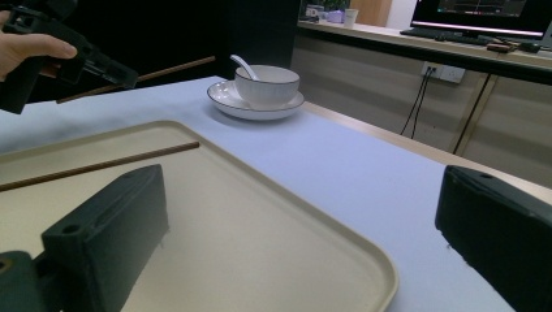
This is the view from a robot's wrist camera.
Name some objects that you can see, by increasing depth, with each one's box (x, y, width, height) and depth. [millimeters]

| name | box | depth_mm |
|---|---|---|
| beige tray | [0, 122, 398, 190] | 257 |
| white bowl | [234, 65, 65, 45] | 476 |
| white saucer | [207, 81, 98, 39] | 550 |
| black keyboard | [400, 29, 92, 17] | 1315 |
| white power socket | [421, 61, 44, 22] | 1360 |
| white cup | [344, 9, 14, 18] | 1493 |

